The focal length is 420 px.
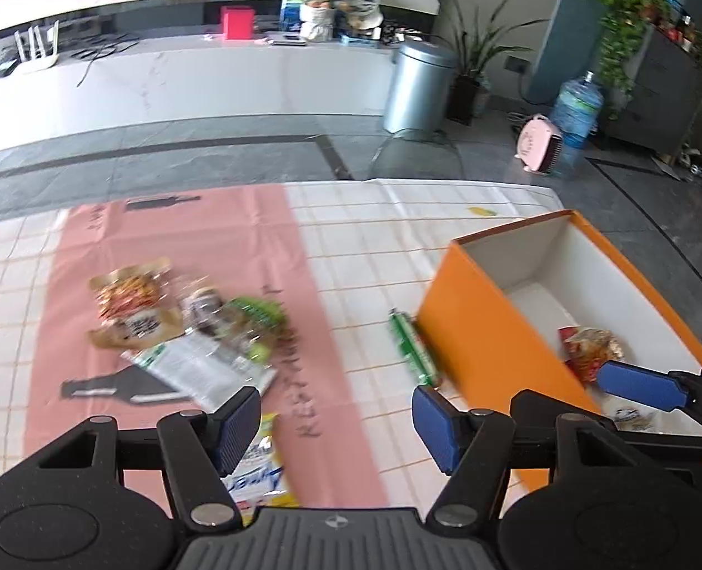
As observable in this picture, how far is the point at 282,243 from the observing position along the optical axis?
0.461 meters

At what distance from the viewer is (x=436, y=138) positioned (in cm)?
169.2

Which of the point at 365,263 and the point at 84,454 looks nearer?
the point at 84,454

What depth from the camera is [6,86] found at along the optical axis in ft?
3.355

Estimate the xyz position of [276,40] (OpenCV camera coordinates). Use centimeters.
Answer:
(-29.1, -99.3, 144.8)

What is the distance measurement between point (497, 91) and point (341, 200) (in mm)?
2117

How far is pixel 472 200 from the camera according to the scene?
2.001ft

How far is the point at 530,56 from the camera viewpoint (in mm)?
2022

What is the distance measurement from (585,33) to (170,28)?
2.332 metres

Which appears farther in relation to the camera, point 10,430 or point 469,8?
point 469,8

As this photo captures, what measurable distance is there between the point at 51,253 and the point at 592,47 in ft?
9.541

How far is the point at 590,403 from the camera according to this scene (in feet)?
0.800

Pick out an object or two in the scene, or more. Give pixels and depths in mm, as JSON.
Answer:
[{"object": "pink cloth", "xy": [179, 241], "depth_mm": 434}, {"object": "green stick", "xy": [412, 349], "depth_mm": 373}, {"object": "yellow-blue packet", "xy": [256, 471], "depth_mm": 275}]

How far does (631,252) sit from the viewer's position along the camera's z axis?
4.770 ft

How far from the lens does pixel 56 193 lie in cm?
107.4

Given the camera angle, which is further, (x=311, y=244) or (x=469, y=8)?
(x=469, y=8)

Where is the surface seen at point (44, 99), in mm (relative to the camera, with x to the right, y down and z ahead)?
(-1158, -728, 1145)

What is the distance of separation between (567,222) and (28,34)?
76.03 inches
